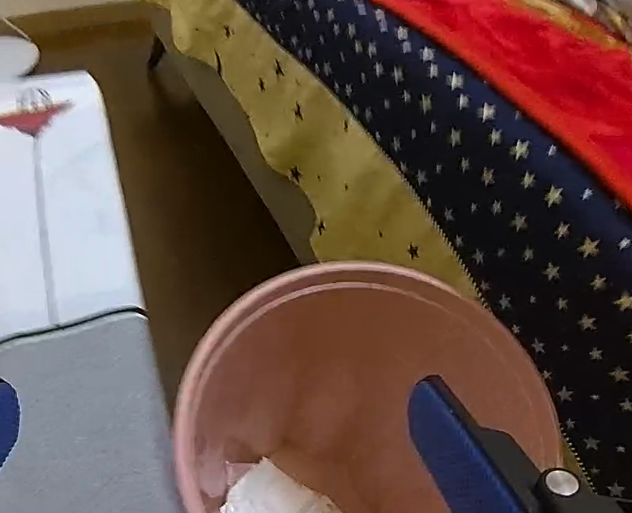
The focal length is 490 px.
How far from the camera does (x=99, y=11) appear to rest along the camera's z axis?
1274mm

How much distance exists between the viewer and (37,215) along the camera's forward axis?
306mm

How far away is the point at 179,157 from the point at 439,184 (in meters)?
0.739

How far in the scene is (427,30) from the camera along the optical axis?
375mm

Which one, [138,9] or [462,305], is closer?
[462,305]

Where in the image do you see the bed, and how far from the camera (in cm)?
[574,137], 29.1 cm

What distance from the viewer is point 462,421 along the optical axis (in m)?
0.094

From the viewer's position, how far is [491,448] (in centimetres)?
8.5

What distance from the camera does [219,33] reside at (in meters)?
0.676

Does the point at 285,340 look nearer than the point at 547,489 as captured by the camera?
No

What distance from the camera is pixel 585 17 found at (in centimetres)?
63.9

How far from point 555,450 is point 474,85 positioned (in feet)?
0.851

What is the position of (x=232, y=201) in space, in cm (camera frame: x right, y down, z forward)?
(-15.9, -10.5, 92.2)

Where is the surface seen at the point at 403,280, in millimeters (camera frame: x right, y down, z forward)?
(64, 17, 350)

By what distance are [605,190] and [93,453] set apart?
33.0cm

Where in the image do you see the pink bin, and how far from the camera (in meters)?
(208,359), 0.271 meters

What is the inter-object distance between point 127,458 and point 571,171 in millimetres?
307

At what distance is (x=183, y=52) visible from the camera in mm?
730

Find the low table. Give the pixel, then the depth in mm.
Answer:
[56,439], 210 mm

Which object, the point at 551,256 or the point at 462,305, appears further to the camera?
the point at 462,305
